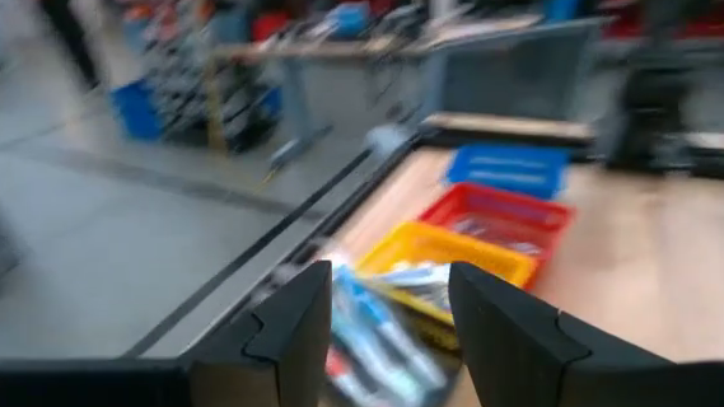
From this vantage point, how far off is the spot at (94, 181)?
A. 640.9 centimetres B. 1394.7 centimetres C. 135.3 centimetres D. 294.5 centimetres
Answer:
D
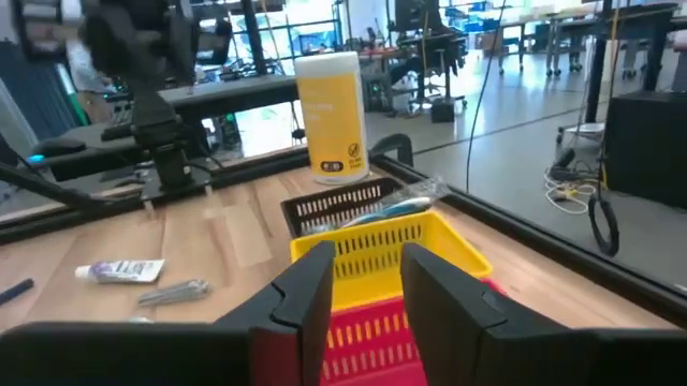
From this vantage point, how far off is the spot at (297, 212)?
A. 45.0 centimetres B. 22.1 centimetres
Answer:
A
